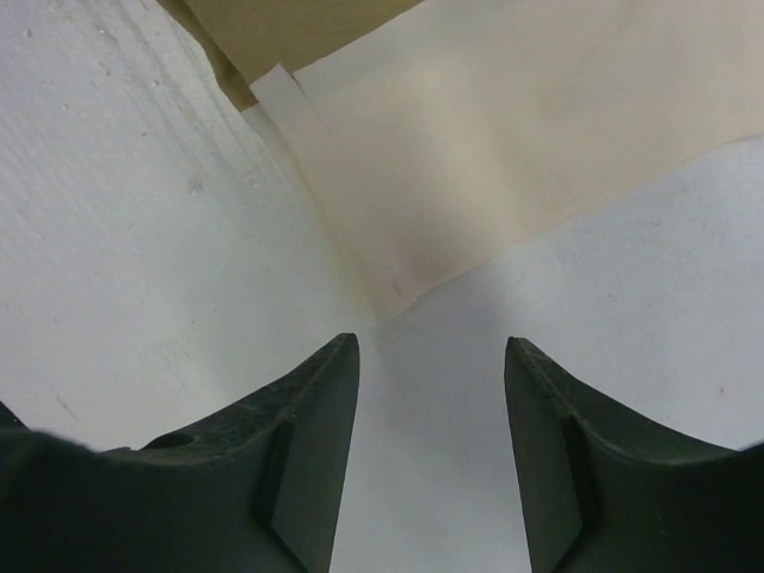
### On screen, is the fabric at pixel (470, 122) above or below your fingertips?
Above

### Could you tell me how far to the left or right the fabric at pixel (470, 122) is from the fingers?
Right 0.5 in

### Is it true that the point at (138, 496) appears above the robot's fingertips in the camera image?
No

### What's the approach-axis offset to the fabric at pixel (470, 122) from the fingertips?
2.0 in

